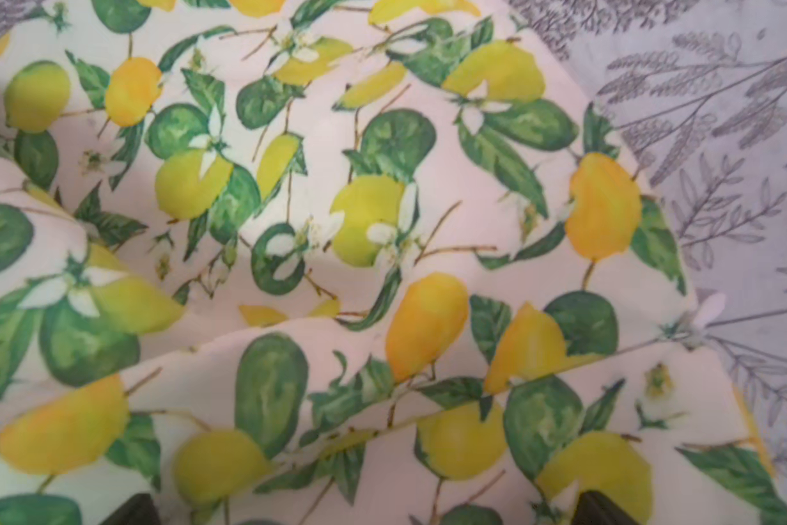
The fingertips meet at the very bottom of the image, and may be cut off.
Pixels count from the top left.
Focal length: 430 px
Prompt: Quick check: fingertips to the cloth seen at column 366, row 509, along the approach axis, how far? In centimeters, please.
Response: 0.8 cm ahead.

